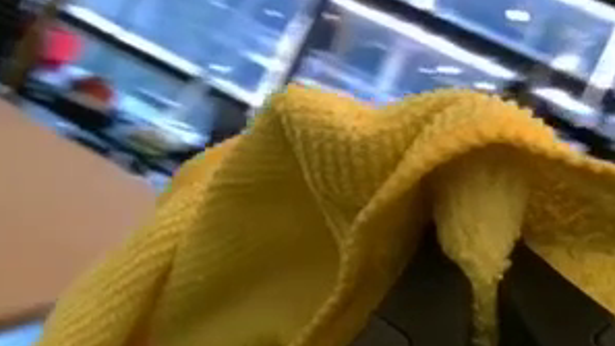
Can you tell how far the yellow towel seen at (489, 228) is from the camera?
9.1 cm
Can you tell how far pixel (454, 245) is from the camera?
9.0 cm
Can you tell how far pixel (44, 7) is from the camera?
245.6 cm
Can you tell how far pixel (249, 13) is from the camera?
351.1 cm
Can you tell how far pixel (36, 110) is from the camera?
236.0 cm
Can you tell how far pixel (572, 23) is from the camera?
295.2 cm
